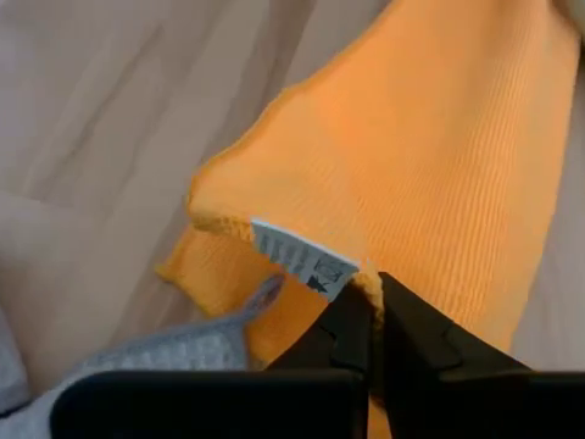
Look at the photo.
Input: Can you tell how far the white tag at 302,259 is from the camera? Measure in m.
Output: 0.100 metres.
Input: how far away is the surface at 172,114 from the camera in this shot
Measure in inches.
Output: 7.7 inches.
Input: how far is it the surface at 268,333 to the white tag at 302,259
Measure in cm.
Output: 6.8 centimetres.
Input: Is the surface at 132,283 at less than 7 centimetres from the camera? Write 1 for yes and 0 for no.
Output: 0
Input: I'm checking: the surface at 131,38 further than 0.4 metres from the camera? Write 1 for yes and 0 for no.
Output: 0
